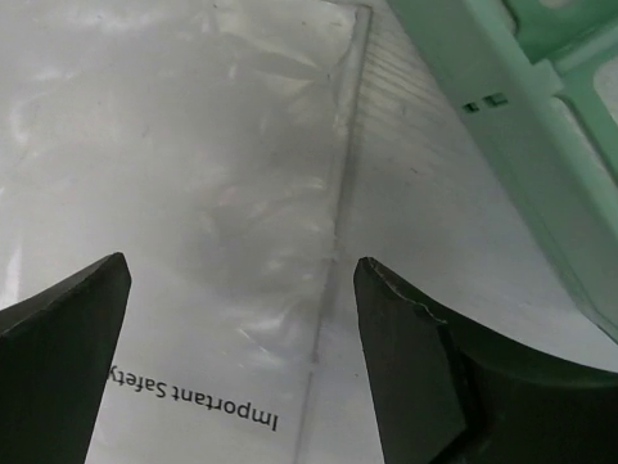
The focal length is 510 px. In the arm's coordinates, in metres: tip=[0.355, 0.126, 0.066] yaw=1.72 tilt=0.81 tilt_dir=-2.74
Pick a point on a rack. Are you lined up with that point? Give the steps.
Rack: at (518, 90)
Where the gripper would land if lowered straight down: (277, 242)
Gap right in the image ≈ 0.065 m
Gap up in the image ≈ 0.046 m
Image right, in the arm's axes = (cos(yaw), sin(yaw)) = (cos(1.72), sin(1.72)) = (-0.149, 0.989)
Image up, in the arm's axes = (-sin(yaw), cos(yaw)) = (-0.989, -0.149)
Move = gap right * image right + gap up * image up = 0.065 * (-0.149, 0.989) + 0.046 * (-0.989, -0.149) = (-0.055, 0.057) m
Target = tip + move = (0.355, 0.126) + (-0.055, 0.057) = (0.300, 0.183) m
Distance to move = sqrt((-0.055)^2 + 0.057^2) = 0.079 m
Lined up (within 0.02 m)? 0.079 >= 0.02, so no
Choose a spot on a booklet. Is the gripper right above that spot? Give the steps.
Booklet: at (132, 193)
Where the gripper would land if lowered straight down: (277, 242)
Gap right in the image ≈ -0.062 m
Gap up in the image ≈ 0.018 m
Image right, in the arm's axes = (cos(yaw), sin(yaw)) = (cos(1.72), sin(1.72)) = (-0.149, 0.989)
Image up, in the arm's axes = (-sin(yaw), cos(yaw)) = (-0.989, -0.149)
Move = gap right * image right + gap up * image up = -0.062 * (-0.149, 0.989) + 0.018 * (-0.989, -0.149) = (-0.009, -0.064) m
Target = tip + move = (0.355, 0.126) + (-0.009, -0.064) = (0.346, 0.062) m
Distance to move = sqrt((-0.009)^2 + (-0.064)^2) = 0.065 m
Lined up (within 0.02 m)? 0.065 >= 0.02, so no
